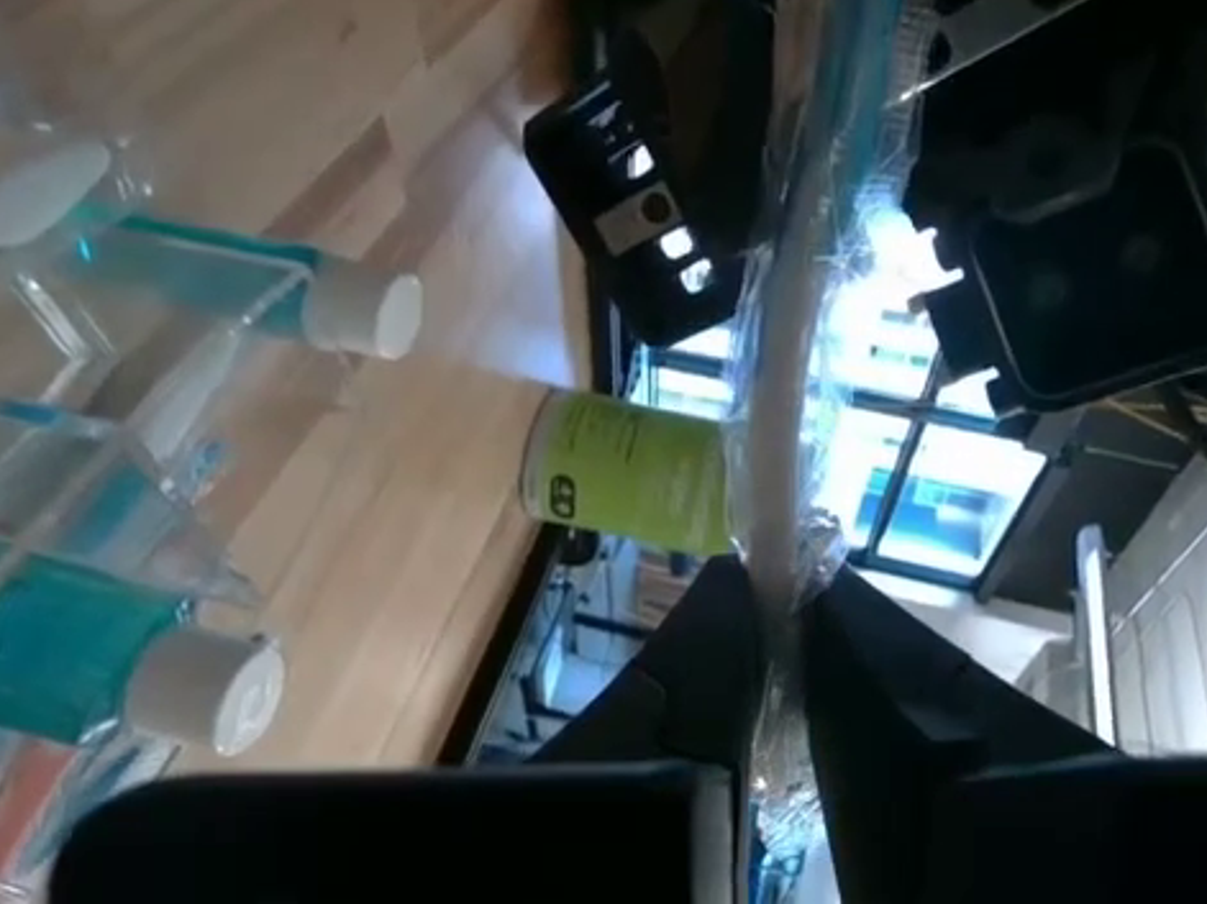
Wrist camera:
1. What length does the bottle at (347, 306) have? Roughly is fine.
about 8 cm
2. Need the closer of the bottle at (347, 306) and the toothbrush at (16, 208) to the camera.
the toothbrush
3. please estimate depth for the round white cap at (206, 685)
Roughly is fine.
about 16 cm
